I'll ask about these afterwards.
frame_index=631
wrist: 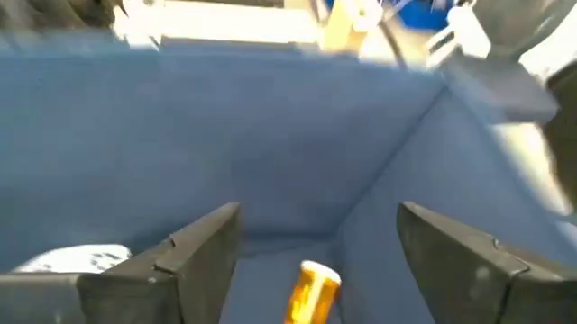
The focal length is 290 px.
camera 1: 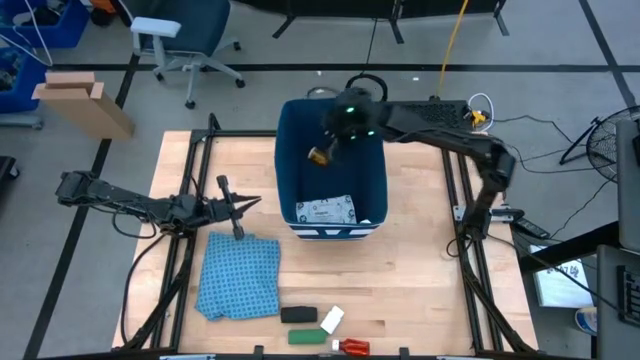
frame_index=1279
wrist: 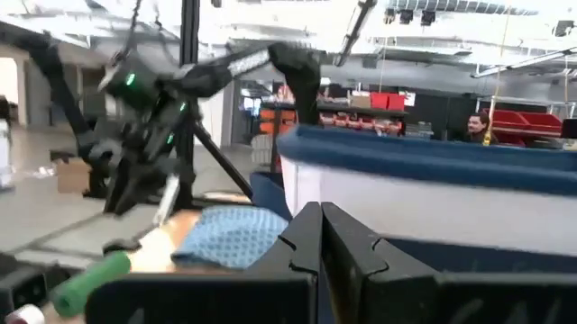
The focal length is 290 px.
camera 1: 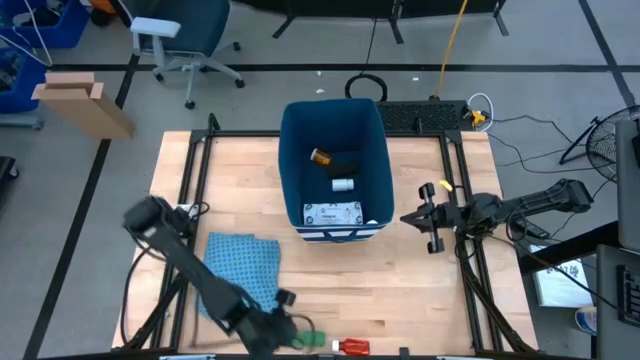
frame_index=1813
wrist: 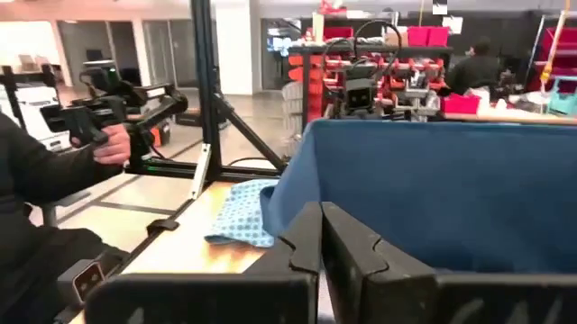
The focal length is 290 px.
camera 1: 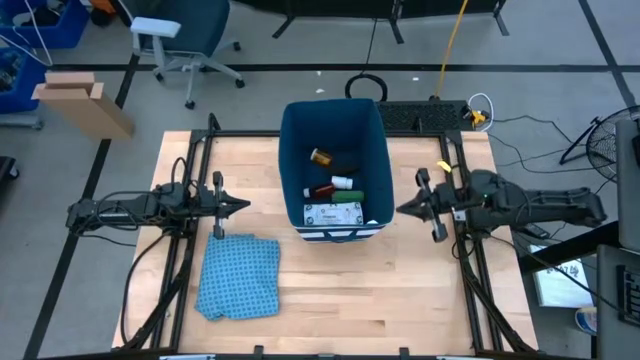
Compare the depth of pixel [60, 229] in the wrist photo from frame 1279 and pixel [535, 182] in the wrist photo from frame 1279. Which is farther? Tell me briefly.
Pixel [60, 229] in the wrist photo from frame 1279 is the farther one.
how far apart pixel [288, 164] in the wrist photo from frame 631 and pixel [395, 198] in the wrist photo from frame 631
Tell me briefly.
Just about 10.1 cm.
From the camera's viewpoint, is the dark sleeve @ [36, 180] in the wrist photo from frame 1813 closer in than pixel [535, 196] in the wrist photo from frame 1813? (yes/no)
no
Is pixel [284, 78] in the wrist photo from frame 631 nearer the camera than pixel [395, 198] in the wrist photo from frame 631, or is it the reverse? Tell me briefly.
The closer one is pixel [284, 78] in the wrist photo from frame 631.
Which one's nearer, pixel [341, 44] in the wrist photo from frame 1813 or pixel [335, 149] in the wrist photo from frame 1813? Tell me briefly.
Pixel [335, 149] in the wrist photo from frame 1813, I think.
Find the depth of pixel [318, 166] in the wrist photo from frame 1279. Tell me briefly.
It's about 13.5 cm away.
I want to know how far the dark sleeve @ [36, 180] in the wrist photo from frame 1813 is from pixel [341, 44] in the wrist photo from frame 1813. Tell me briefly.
Straight line: 204.7 cm.
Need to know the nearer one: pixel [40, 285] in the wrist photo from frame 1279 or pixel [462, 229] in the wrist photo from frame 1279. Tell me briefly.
That's pixel [462, 229] in the wrist photo from frame 1279.
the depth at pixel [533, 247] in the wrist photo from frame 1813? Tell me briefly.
Pixel [533, 247] in the wrist photo from frame 1813 sits about 38.5 cm away.
